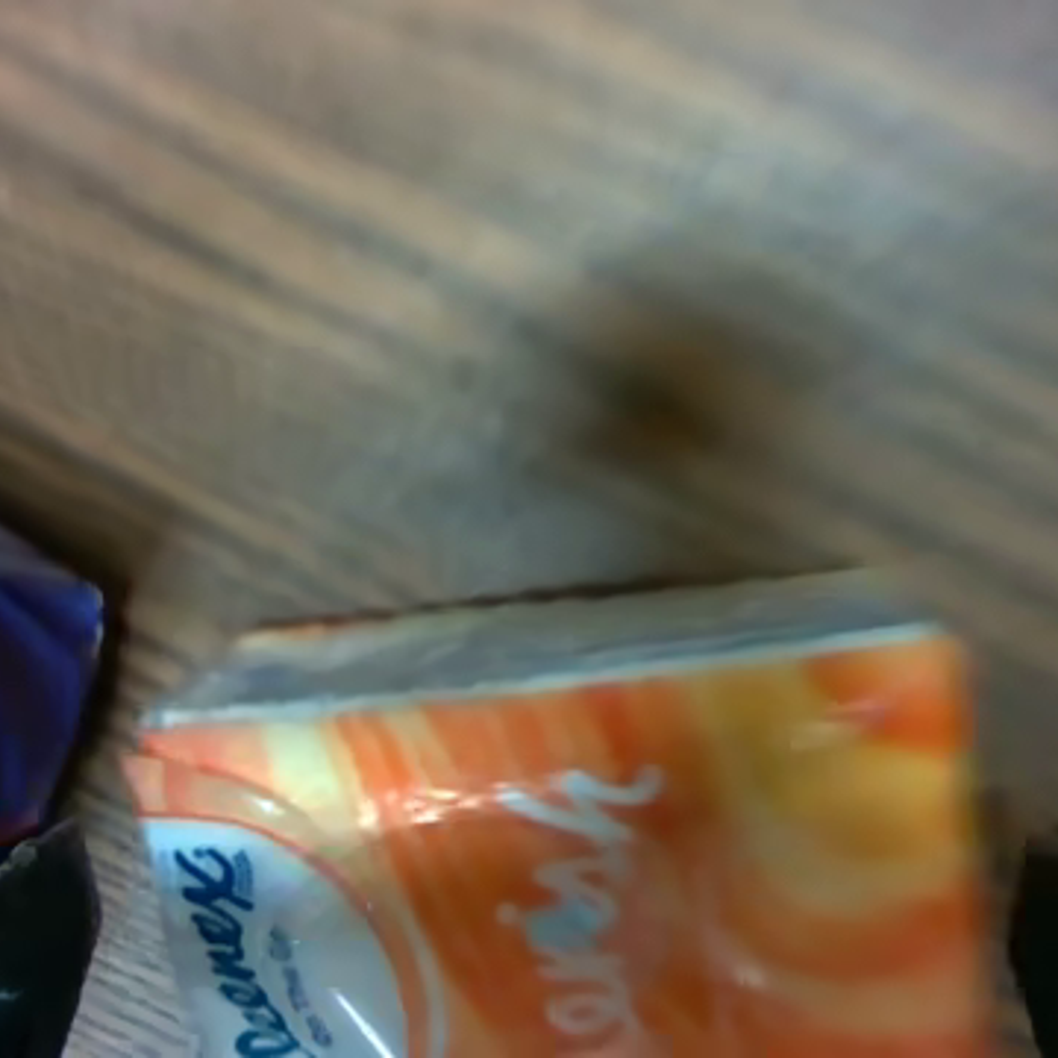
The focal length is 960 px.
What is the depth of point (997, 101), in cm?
9.7
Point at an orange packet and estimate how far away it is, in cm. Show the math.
Position in the image: (551, 827)
Edge pixels: (154, 863), (969, 811)
Size in the image = sqrt((969 - 154)^2 + (863 - 811)^2) = 817 px
Physical size: about 7.3 cm
Distance from the camera = focal length * physical size / size in the image = 960 * 7.3 / 817 = 8.6 cm
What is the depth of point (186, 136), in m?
0.11
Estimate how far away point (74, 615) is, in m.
0.10
